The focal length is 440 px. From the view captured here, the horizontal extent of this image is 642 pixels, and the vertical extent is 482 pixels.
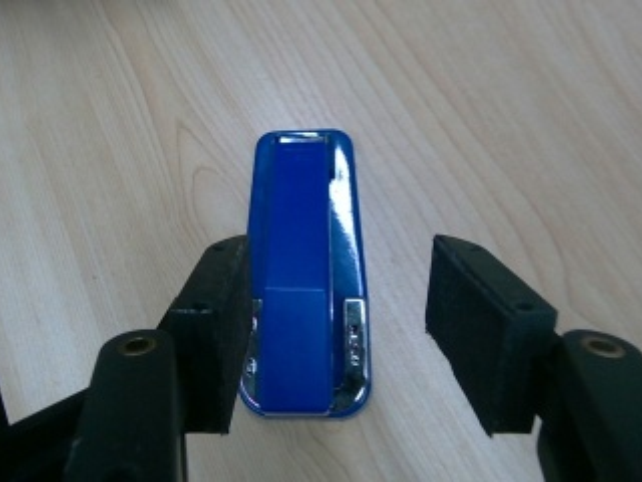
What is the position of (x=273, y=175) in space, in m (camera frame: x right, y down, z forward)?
(-0.022, -0.031, 0.203)

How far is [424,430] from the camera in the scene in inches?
7.33

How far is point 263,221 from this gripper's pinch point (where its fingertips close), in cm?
9.2

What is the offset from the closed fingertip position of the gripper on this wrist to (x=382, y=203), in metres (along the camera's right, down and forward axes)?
(0.026, -0.025, 0.104)

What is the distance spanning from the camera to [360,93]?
0.236m

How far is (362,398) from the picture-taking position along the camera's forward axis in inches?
7.23

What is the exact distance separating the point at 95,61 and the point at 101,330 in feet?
0.513

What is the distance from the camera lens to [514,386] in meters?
0.072

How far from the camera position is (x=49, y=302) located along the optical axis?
20.7cm

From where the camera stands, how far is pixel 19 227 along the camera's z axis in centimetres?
21.9

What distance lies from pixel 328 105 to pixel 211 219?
87mm

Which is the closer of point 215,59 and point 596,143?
point 596,143

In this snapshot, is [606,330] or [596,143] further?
[596,143]

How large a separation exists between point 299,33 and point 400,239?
13.4 cm

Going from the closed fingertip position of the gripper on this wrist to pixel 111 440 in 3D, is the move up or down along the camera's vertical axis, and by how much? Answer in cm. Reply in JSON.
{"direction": "down", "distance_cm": 1.6}

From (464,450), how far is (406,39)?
210 mm

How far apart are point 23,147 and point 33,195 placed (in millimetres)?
31

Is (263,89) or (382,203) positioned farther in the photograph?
(263,89)

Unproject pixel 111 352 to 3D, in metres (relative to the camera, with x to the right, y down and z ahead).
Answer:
(-0.031, 0.017, 0.064)

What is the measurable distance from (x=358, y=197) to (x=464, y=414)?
107mm

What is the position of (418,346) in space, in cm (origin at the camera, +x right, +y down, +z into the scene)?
(4.3, 4.7, 19.7)

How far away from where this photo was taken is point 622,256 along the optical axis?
0.676ft

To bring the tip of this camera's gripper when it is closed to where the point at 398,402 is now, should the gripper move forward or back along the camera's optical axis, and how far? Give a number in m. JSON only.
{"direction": "forward", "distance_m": 0.077}

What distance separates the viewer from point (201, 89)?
24.0 centimetres

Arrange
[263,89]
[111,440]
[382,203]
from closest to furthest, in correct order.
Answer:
[111,440]
[382,203]
[263,89]

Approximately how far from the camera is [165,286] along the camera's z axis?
0.682 feet

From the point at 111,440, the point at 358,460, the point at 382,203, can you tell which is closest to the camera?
the point at 111,440
